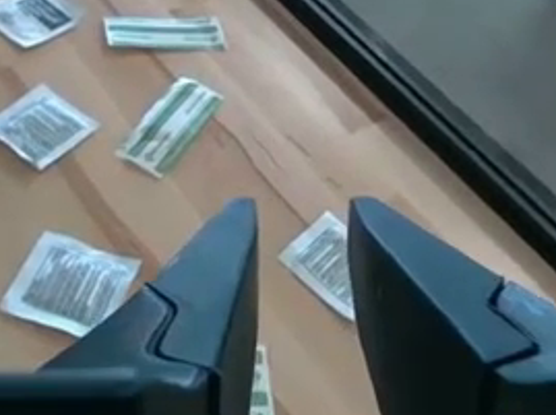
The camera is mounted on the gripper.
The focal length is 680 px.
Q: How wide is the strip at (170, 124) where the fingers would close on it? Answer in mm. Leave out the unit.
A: 35
